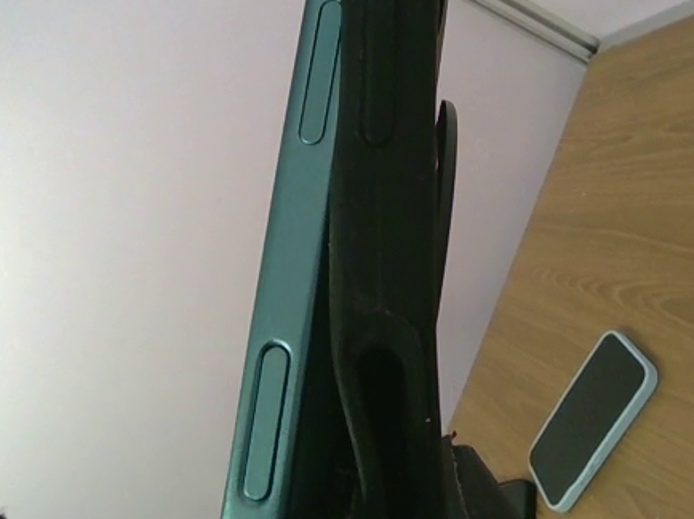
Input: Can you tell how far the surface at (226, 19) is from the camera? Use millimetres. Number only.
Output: 740
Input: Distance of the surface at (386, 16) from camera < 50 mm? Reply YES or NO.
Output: NO
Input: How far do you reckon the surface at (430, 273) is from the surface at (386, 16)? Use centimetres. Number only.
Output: 3.0
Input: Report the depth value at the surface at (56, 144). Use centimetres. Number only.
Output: 72.1
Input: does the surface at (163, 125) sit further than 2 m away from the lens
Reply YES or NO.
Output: NO
